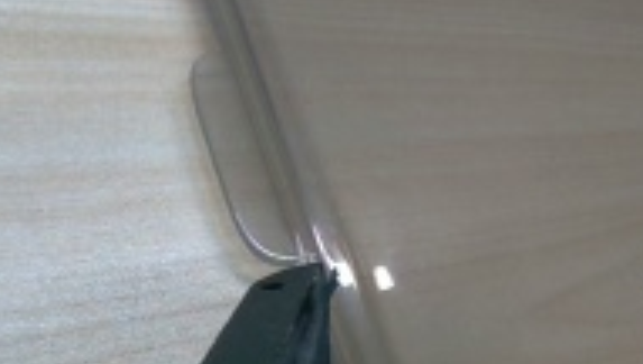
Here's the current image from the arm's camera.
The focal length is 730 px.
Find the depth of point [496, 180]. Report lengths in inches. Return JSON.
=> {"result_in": 6.4}
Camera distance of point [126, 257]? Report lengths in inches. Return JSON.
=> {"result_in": 4.8}
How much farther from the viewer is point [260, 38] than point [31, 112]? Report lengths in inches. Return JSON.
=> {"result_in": 1.0}
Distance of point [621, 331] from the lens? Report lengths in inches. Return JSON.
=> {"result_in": 6.1}
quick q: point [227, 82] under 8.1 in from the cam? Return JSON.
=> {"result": true}
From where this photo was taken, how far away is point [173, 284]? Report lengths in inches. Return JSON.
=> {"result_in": 4.8}
